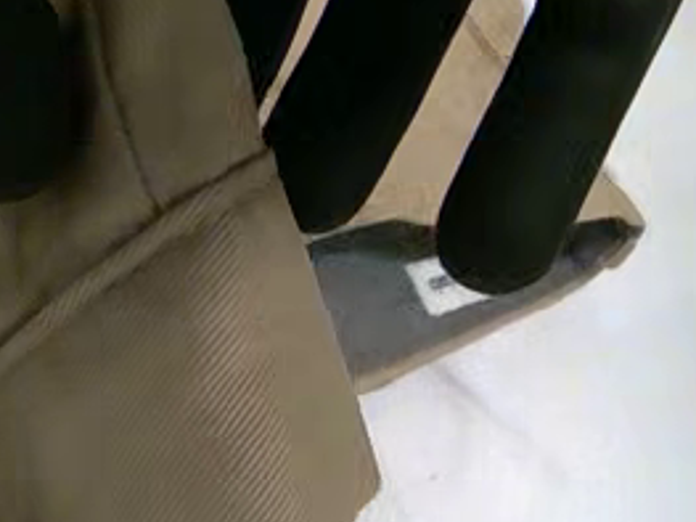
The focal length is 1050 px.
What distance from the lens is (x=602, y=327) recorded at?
38.2cm

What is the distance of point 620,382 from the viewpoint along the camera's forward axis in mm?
375

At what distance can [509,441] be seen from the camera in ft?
1.04

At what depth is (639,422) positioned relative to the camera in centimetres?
37.3

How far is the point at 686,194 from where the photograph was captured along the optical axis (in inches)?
19.13

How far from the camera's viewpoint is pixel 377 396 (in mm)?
284

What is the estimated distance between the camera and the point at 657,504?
36.0 cm

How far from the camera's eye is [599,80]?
13.3 cm

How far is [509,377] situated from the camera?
33.0cm
